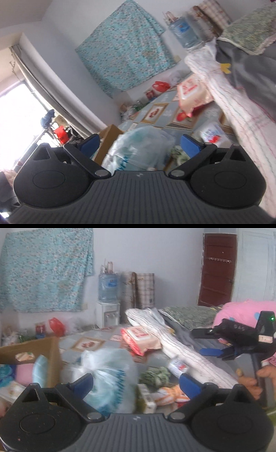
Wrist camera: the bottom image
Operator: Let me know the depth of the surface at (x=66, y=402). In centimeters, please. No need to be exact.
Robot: That's 7 centimeters.
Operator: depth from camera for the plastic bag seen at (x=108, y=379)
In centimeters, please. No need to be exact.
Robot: 29 centimeters.
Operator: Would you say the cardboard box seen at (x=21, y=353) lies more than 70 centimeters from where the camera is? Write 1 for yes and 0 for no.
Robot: 0
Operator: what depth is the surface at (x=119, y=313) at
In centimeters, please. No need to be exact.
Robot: 197 centimeters.
